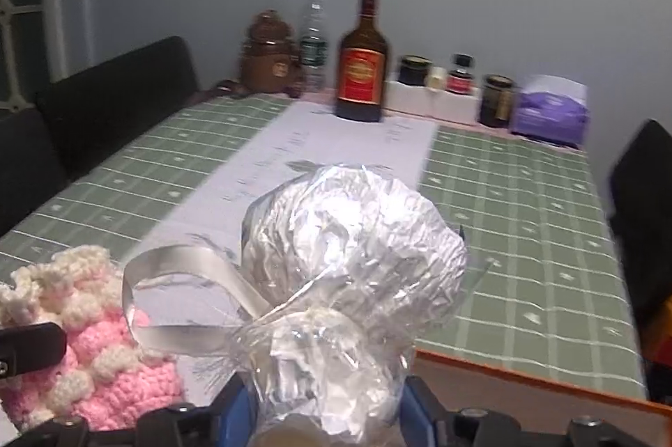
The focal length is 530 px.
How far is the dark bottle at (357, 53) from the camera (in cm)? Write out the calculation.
Physical size ≈ 9.1 cm
Endpoints: (338, 52), (388, 57)
Size in pixels = √((388 − 338)² + (57 − 52)²) = 50 px
Distance = focal length × physical size / size in pixels = 530 × 9.1 / 50 = 96.5 cm
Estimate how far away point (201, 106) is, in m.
0.994
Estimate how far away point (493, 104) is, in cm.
97.8
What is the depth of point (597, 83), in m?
0.934
